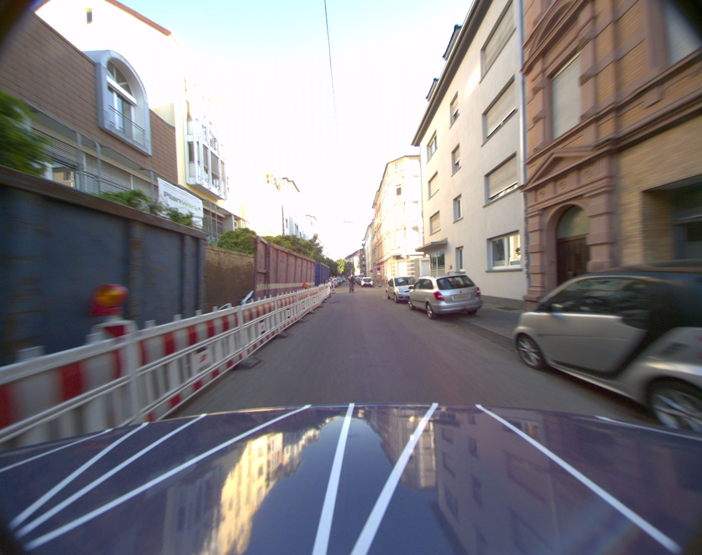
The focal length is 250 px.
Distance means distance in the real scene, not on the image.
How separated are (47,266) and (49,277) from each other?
3.4 inches

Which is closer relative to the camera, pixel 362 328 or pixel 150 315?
pixel 150 315

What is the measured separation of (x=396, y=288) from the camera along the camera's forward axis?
45.8ft

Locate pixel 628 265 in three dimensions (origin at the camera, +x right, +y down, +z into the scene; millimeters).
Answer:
(5960, -315, 5318)

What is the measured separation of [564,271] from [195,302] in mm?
9401

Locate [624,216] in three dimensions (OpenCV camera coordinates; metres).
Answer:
(5.92, -1.38, 5.36)

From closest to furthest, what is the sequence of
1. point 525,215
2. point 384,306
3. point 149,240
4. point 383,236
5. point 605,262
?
1. point 149,240
2. point 605,262
3. point 525,215
4. point 384,306
5. point 383,236

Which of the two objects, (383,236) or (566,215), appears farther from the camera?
(383,236)

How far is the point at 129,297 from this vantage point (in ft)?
8.84

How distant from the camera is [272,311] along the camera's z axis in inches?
255

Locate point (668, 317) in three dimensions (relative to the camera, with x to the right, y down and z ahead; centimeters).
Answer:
(280, 33, 218)

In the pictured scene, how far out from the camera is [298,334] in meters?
7.58

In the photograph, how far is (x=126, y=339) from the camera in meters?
2.51

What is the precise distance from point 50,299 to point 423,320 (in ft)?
28.9

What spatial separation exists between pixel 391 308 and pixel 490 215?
613cm

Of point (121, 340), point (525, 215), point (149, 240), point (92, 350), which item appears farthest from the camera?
point (525, 215)

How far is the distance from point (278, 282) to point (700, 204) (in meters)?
10.9

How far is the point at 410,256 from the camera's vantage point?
32375mm

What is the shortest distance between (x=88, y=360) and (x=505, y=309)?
443 inches

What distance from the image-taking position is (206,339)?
359cm

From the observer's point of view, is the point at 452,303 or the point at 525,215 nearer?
the point at 452,303

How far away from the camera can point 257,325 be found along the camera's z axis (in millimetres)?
5407

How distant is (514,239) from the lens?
30.5 feet
